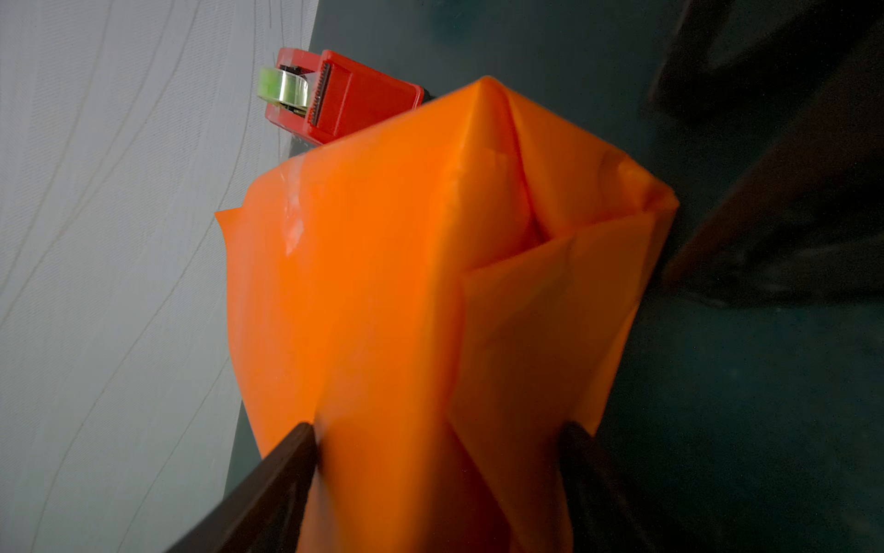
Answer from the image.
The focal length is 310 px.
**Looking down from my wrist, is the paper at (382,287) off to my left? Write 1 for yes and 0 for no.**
1

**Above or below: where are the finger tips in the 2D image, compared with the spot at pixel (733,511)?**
above

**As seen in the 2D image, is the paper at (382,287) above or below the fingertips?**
above

